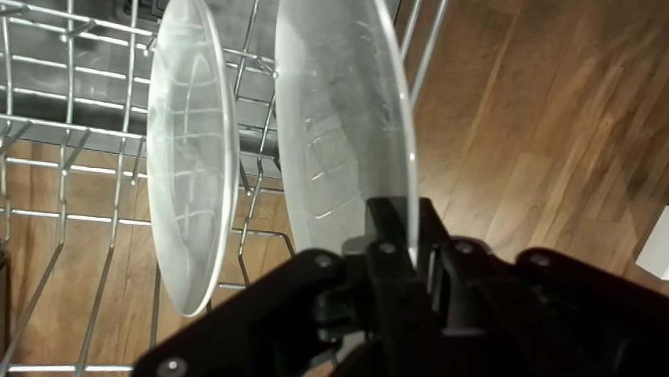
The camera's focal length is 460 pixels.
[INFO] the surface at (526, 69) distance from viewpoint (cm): 112
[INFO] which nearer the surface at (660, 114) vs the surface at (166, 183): surface at (166, 183)
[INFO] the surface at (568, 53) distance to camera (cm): 113
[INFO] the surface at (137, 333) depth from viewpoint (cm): 112
